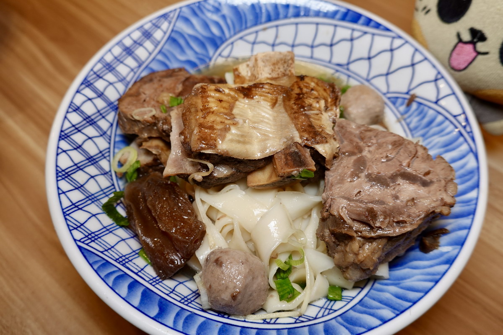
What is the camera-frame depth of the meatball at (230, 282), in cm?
16.7
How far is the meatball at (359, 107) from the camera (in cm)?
23.8
